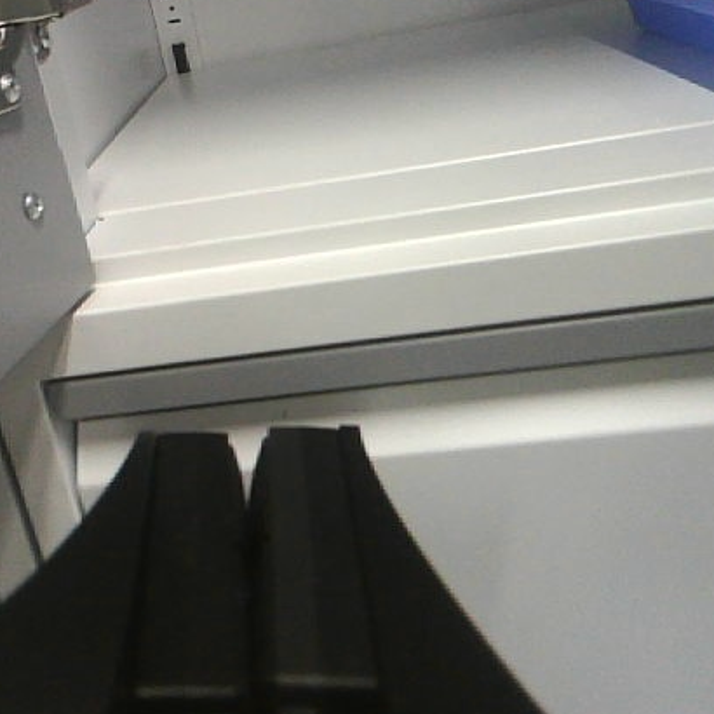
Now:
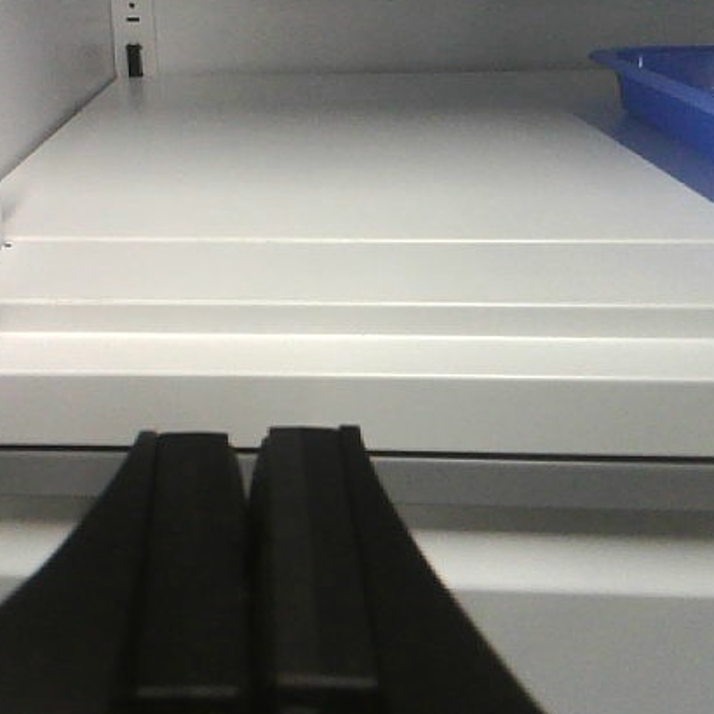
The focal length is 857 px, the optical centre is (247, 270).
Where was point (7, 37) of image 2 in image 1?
[75, 50]
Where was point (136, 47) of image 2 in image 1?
[181, 46]
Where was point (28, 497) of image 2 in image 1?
[149, 413]
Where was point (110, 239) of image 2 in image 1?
[184, 202]
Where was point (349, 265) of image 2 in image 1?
[388, 190]
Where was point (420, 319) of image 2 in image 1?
[451, 221]
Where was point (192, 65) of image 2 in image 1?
[233, 54]
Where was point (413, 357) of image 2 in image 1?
[448, 251]
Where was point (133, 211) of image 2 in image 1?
[199, 179]
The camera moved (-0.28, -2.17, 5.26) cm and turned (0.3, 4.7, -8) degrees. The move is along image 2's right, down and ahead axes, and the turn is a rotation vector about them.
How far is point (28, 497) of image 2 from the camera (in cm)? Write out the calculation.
In image 1: (149, 413)
Lens distortion: small
With the camera's turn undone = (149, 413) rotated by (-0.3, -4.7, 8) degrees = (57, 399)
Disparity in y = 399 − 497 = -98 px
Pixels from centre = 399 − 270 = 129 px
Depth = (focal length × move down − pixels from centre × move ahead) ÷ disparity = (857 × (-2.17) − 129 × 5.26) ÷ (-98) = (-1859.69 − 678.54) ÷ (-98) = -2538.23 ÷ (-98) = 25.9 cm
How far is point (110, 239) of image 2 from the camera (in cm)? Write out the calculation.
In image 1: (184, 202)
Lens distortion: small
With the camera's turn undone = (184, 202) rotated by (-0.3, -4.7, 8) degrees = (123, 193)
Disparity in y = 193 − 239 = -46 px
Pixels from centre = 193 − 270 = -77 px
Depth = (focal length × move down − pixels from centre × move ahead) ÷ disparity = (857 × (-2.17) − (-77) × 5.26) ÷ (-46) = (-1859.69 − (-405.02)) ÷ (-46) = -1454.67 ÷ (-46) = 31.6 cm
